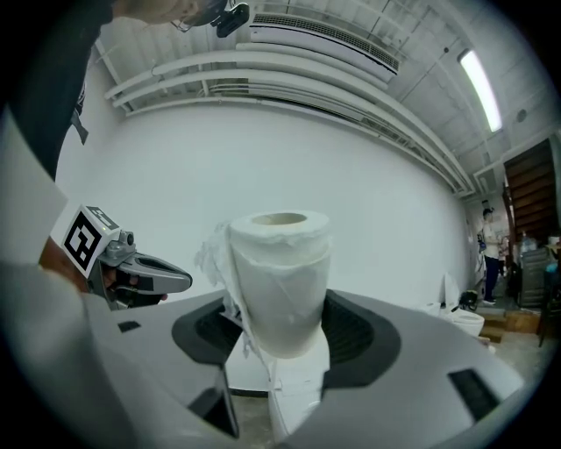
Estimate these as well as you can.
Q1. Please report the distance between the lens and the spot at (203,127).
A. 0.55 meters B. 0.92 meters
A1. B

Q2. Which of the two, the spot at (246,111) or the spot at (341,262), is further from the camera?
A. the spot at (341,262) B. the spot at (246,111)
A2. B

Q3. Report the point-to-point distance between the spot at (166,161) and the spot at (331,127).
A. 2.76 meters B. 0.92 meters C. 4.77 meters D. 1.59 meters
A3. D

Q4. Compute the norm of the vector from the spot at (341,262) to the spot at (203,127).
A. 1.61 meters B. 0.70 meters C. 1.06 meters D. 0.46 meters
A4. A

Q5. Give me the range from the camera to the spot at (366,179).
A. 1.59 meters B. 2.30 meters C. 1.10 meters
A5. C

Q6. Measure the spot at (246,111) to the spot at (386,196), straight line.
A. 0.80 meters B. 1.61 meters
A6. B

